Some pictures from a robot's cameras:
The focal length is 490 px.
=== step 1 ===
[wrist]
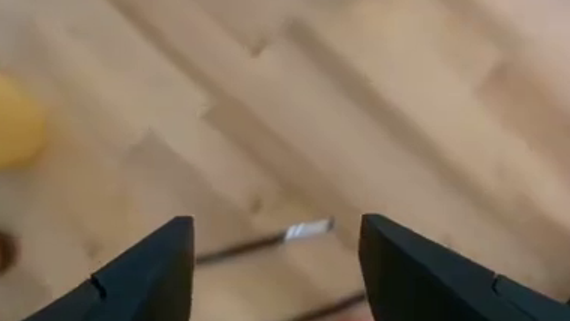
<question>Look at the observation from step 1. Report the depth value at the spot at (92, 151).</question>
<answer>34.1 cm.</answer>
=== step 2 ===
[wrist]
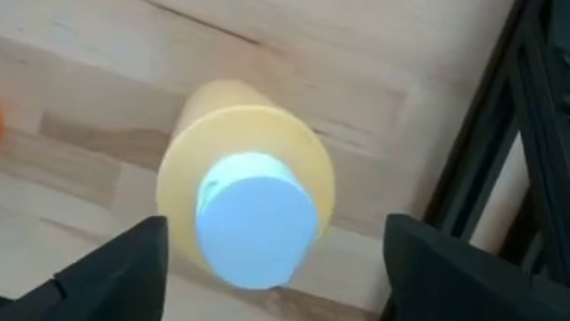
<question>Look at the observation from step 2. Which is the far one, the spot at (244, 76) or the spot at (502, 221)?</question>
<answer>The spot at (502, 221).</answer>
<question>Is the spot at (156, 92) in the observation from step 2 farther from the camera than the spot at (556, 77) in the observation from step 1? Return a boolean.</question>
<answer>False</answer>
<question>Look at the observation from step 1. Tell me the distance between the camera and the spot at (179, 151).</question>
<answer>34.6 cm.</answer>
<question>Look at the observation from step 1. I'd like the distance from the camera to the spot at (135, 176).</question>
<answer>34.3 cm.</answer>
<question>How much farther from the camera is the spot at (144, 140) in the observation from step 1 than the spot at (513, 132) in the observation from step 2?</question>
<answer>7.1 cm.</answer>
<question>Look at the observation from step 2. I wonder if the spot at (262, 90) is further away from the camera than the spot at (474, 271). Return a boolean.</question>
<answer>True</answer>
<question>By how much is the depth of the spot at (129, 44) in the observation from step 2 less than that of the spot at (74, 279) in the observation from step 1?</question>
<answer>9.3 cm.</answer>
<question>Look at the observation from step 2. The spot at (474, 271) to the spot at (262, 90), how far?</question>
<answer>19.5 cm.</answer>
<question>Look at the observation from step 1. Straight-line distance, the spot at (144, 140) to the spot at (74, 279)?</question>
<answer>11.2 cm.</answer>
